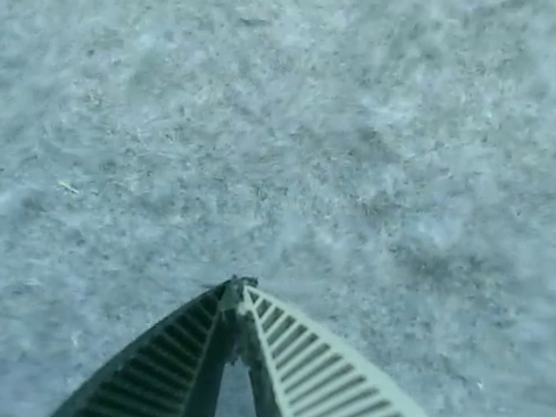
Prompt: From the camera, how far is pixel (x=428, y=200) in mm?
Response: About 143 mm.

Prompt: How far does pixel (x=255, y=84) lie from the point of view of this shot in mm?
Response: About 148 mm.

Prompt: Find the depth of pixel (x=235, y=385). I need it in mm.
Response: About 134 mm.

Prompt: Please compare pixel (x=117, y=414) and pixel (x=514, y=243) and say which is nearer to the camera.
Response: Pixel (x=117, y=414).

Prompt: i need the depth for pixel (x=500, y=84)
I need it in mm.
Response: About 147 mm.

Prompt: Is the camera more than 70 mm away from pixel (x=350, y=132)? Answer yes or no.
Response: Yes.

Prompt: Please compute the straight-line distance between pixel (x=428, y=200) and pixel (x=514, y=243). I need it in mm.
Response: About 26 mm.

